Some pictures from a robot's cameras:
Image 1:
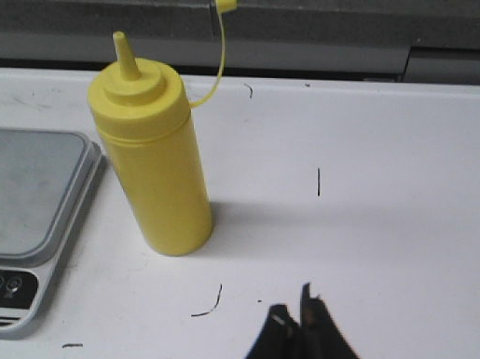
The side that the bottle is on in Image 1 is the left.
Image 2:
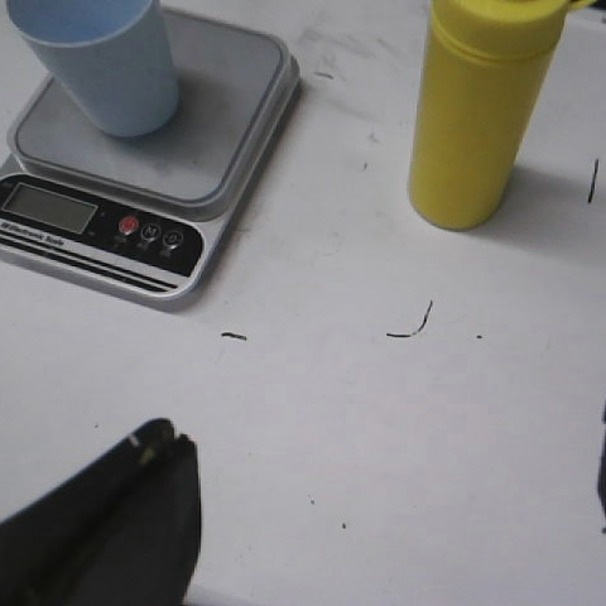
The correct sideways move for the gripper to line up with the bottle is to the right.
